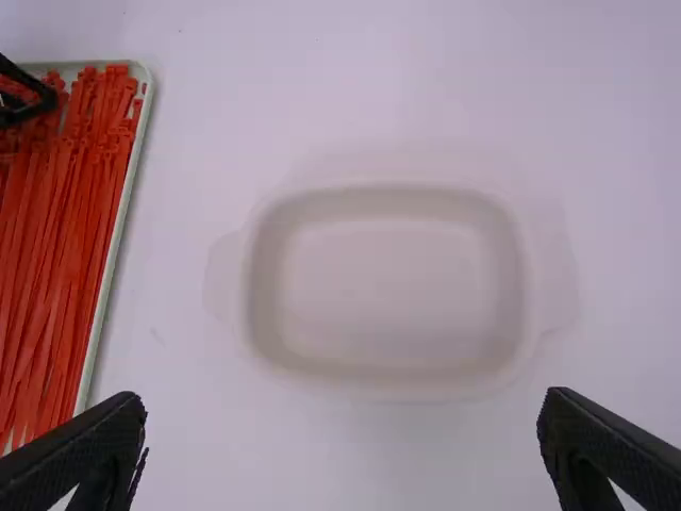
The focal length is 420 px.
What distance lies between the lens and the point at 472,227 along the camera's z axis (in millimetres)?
303

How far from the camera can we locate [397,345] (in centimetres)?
29.6

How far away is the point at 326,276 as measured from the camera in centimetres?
31.6

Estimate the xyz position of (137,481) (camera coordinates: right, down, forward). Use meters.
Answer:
(-0.145, 0.158, 0.294)

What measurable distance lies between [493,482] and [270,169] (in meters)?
0.282

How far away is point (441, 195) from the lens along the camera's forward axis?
0.963 feet

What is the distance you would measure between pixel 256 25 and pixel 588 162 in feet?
1.040

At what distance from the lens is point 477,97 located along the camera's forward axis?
342mm

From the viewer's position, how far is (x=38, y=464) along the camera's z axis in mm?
64

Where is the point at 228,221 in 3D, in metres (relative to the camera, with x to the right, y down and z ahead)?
(-0.093, -0.031, 0.342)

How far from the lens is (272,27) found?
39.0cm

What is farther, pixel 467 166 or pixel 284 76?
pixel 284 76

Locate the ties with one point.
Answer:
(53, 213)

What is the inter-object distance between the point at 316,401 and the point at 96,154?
0.282m

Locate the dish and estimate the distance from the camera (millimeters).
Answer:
(388,289), 307 millimeters

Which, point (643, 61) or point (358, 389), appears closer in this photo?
point (358, 389)

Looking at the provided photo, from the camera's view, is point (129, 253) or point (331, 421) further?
point (129, 253)

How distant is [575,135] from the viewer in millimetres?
322

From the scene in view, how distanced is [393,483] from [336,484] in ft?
0.124
